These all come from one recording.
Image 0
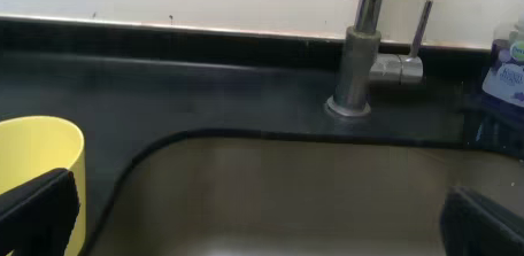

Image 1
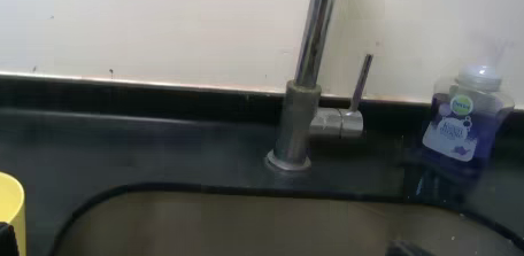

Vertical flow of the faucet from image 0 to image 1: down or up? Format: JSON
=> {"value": "down"}
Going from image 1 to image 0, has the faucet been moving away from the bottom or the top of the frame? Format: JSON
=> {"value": "the bottom"}
